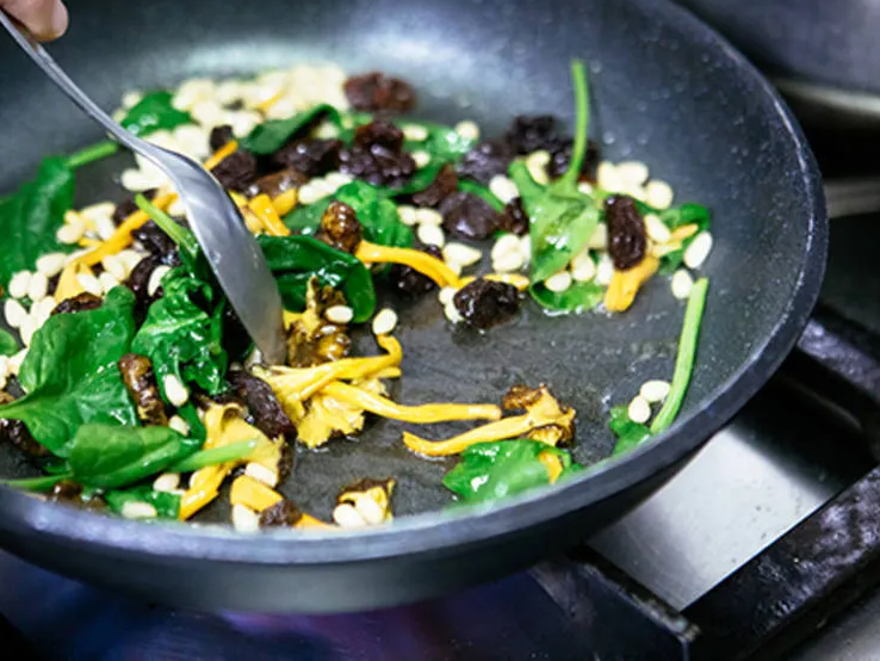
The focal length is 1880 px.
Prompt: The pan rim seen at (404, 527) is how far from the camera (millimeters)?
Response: 396 mm

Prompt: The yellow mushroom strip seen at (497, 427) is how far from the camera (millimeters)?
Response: 487 mm

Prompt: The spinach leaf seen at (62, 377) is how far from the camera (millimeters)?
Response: 491 mm

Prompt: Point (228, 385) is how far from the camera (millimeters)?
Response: 500 mm

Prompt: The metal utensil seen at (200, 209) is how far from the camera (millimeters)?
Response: 500 mm

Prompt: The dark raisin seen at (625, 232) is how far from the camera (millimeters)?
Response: 537 mm

